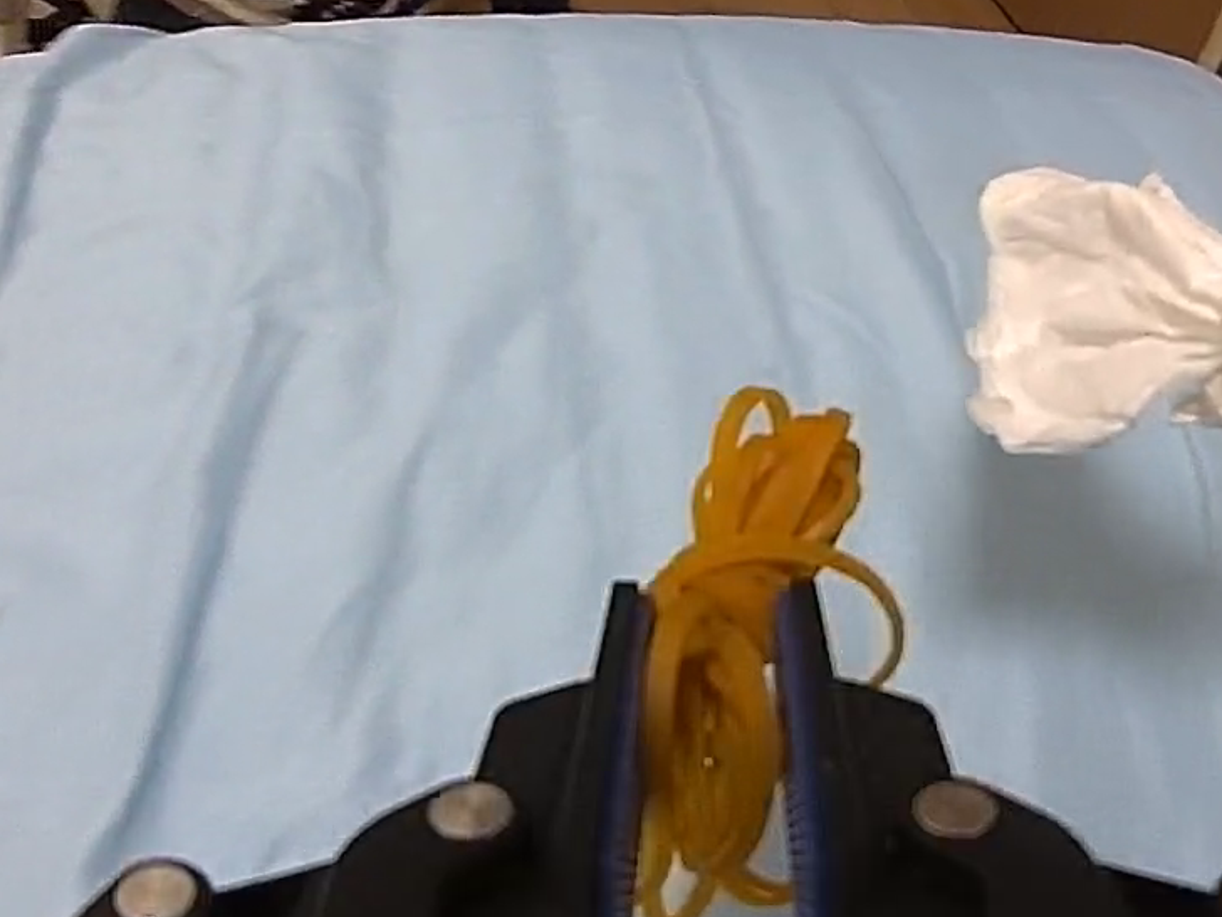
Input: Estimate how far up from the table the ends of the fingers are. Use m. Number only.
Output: 0.13
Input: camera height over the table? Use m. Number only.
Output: 0.26
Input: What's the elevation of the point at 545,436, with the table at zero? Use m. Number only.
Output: 0.00
